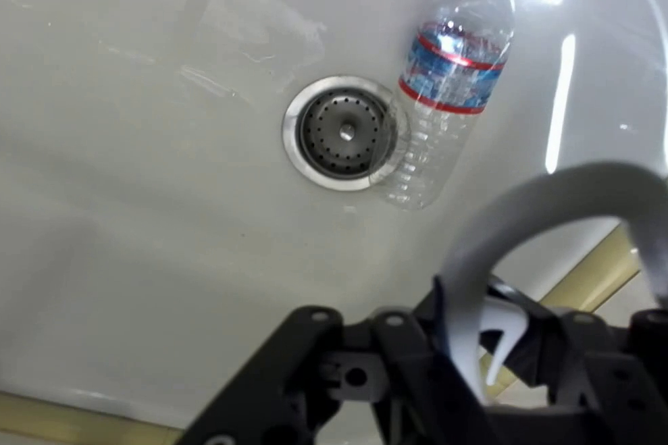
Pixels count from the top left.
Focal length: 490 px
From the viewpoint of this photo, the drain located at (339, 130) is 17.8 inches away.
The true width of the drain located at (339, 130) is 4.0 inches.
